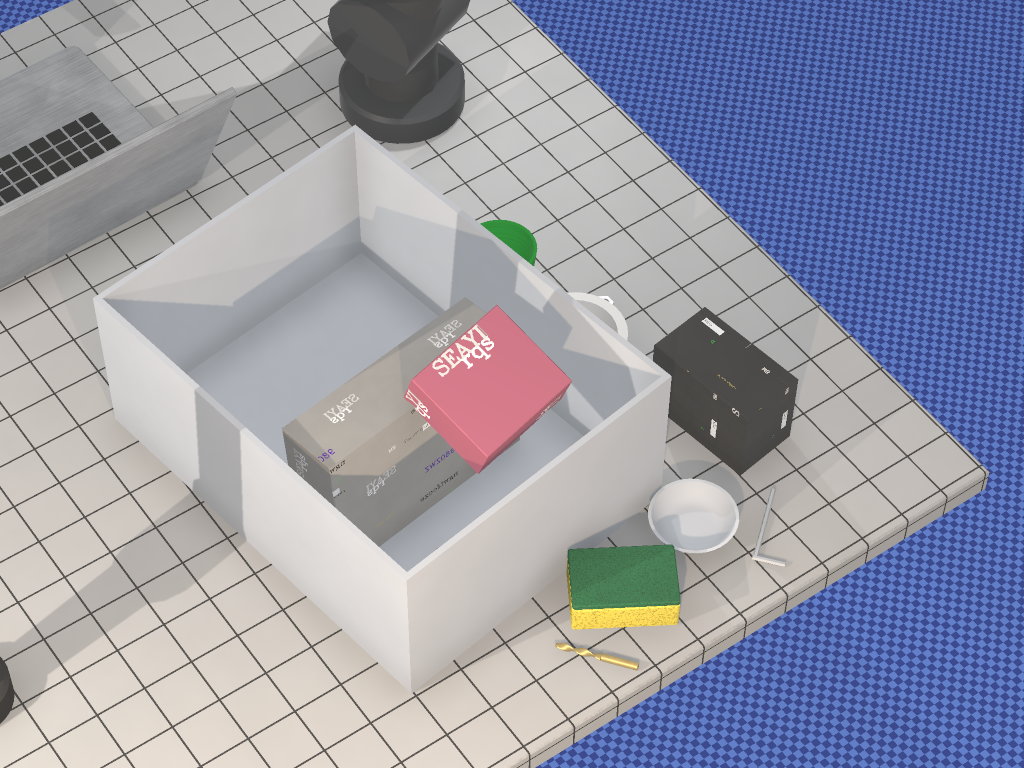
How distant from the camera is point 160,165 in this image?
2392mm

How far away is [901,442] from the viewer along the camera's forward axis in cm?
233.8

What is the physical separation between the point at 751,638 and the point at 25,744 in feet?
3.720

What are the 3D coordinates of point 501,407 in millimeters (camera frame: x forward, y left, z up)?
(2141, 9, -19)

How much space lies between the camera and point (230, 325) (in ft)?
7.816

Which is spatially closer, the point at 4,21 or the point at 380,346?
the point at 380,346

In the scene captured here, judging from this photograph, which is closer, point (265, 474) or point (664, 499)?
point (265, 474)

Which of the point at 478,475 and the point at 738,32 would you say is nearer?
the point at 478,475

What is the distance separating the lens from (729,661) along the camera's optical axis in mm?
3022

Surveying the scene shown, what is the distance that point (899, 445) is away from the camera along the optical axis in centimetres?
233.6

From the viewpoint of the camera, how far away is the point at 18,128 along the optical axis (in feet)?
8.384

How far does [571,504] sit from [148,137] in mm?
505

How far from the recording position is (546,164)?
2.547 m

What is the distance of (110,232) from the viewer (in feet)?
8.162

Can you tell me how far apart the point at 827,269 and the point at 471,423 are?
4.449 feet

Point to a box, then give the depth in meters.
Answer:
[726,390], 2.267 meters

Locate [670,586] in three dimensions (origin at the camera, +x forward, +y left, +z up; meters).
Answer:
(2.195, -0.135, -0.172)

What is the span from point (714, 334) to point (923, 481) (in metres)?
0.229
